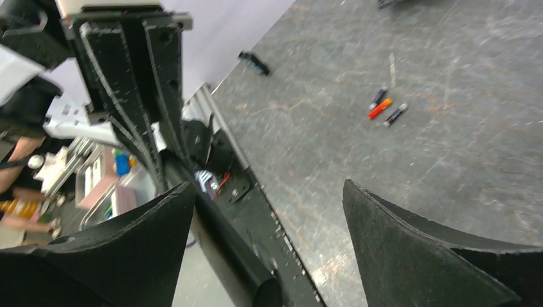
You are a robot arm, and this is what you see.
Query: Sideways, where's the red-orange battery located at (387, 102) compared to the fingertips (centimeters)? Return JSON. Use signs: + is left.
Result: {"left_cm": -18.8}
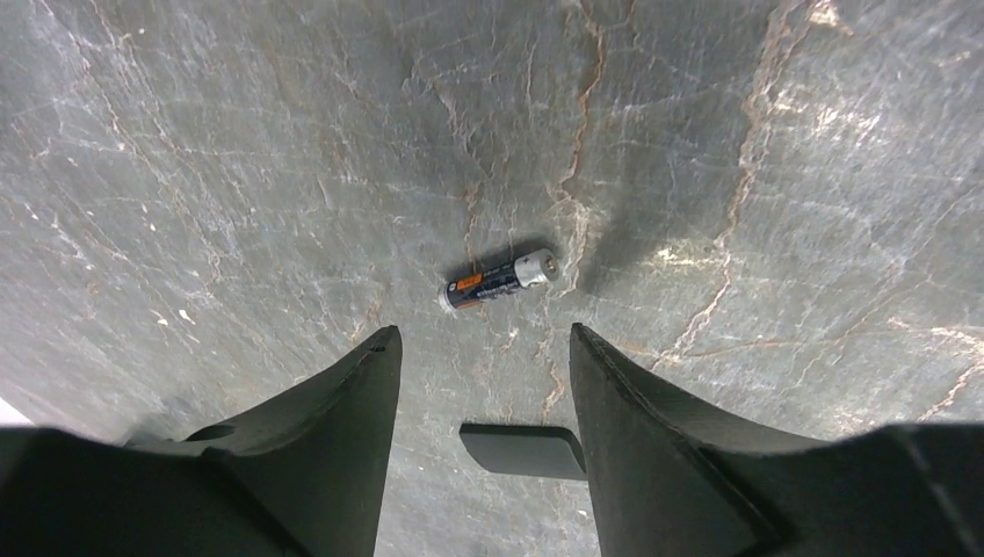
Query: Sideways, where's the tiny silvery battery located at (534, 269) compared to the fingertips (centimeters)? Return JSON. Use signs: + is left.
Result: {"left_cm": -1.4}
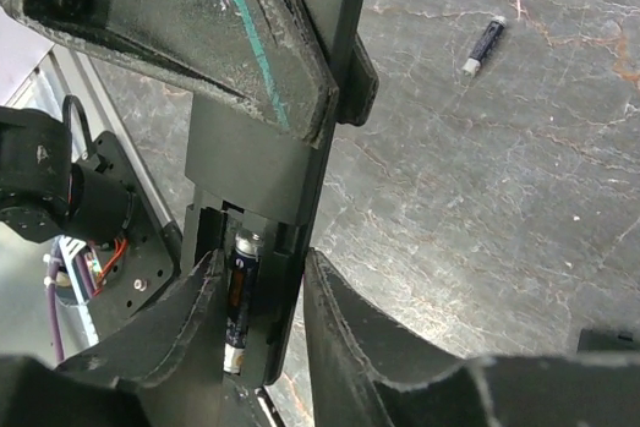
Query: Sideways, where's the battery located at (245, 256) compared to the fingertips (centimeters)? Return JSON. Count left as positive.
Result: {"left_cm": 0.5}
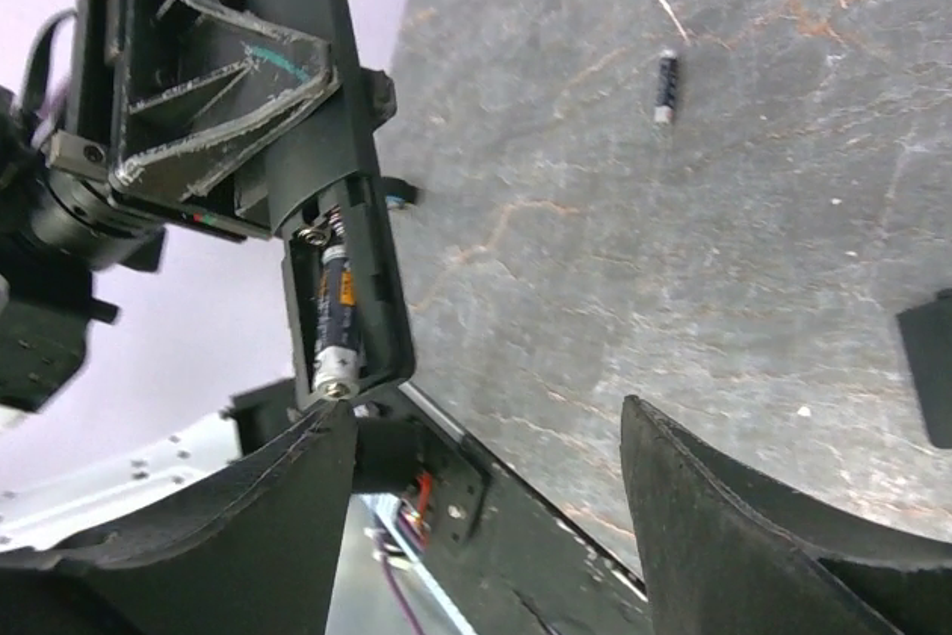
Query: Sideways, where's the battery located at (667, 91) compared to the fingertips (centimeters)? Return JSON. Positive means left.
Result: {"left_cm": -10.2}
